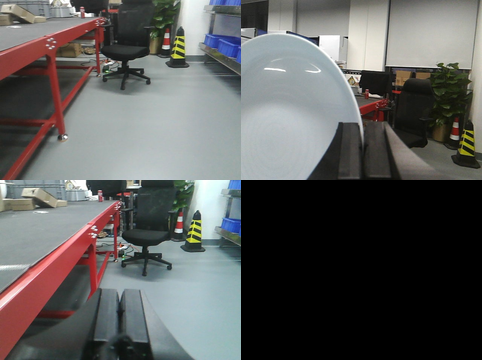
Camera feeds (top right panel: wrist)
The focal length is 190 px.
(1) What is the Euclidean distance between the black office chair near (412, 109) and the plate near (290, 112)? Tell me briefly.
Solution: Roughly 6.9 feet in a straight line.
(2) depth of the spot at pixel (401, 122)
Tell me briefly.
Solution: Its depth is about 7.2 feet.
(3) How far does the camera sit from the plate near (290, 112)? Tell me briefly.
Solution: Around 0.6 feet.
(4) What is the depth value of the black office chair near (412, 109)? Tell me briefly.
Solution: About 7.1 feet from the camera.
